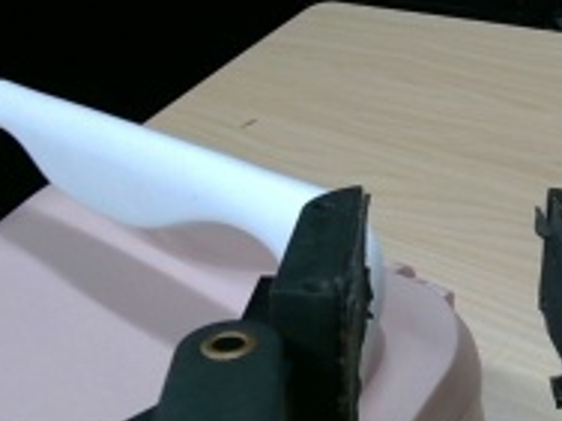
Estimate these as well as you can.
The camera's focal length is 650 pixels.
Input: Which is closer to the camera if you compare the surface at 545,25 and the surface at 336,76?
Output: The surface at 336,76.
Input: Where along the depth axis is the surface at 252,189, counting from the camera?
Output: 0.169 m.
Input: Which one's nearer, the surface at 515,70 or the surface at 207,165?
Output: The surface at 207,165.
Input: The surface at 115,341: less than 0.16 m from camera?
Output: No.
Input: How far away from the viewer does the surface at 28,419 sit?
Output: 0.200 m.
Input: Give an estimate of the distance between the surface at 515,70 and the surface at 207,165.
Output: 0.420 m.
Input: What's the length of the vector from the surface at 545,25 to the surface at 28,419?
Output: 1.757 m.
